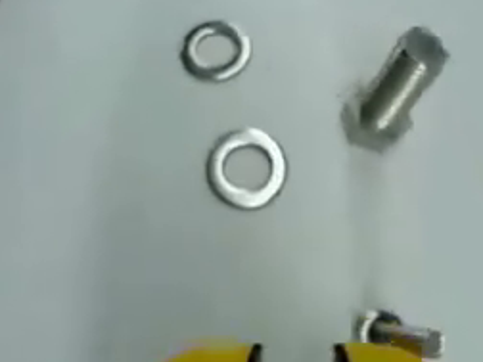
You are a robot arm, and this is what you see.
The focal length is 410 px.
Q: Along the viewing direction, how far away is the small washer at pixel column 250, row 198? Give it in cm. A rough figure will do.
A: Its depth is about 18 cm.
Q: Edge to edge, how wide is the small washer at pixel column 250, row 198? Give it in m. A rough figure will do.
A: Looks like 0.03 m.
